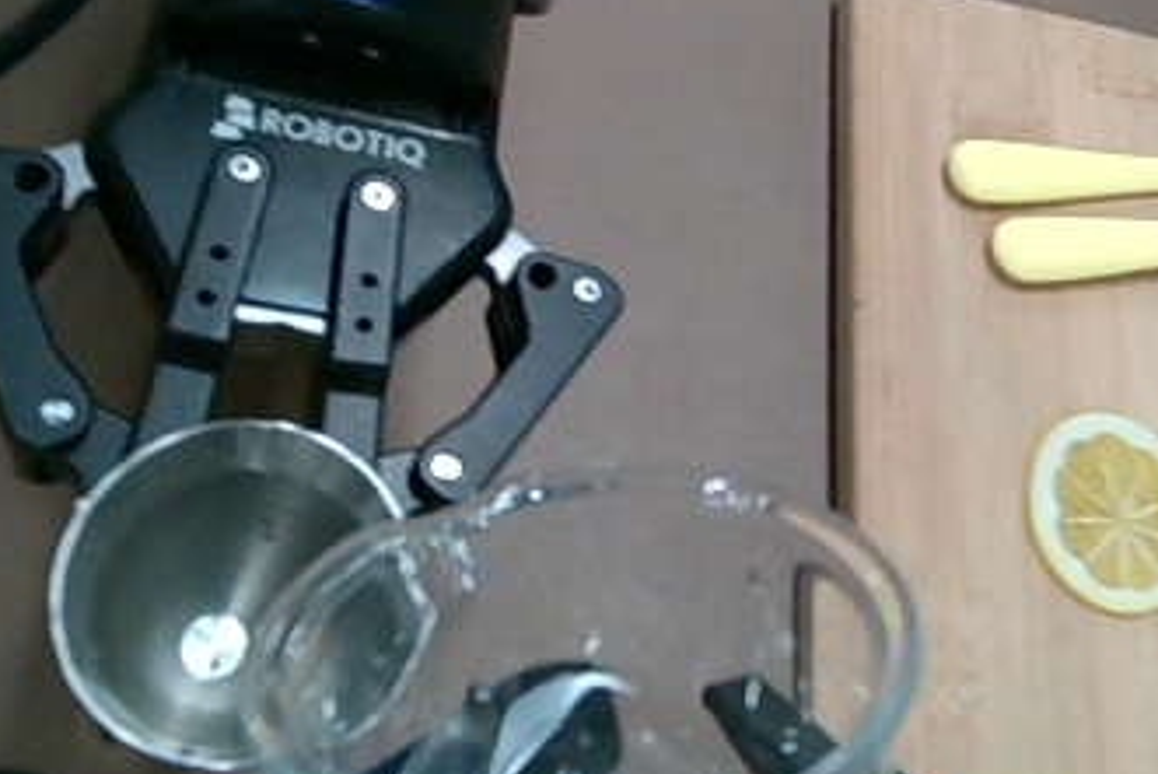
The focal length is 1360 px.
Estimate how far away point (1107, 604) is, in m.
0.38
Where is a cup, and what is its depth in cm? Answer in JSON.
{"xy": [575, 719], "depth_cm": 15.2}
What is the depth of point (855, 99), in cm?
44.0
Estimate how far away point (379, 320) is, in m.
0.23
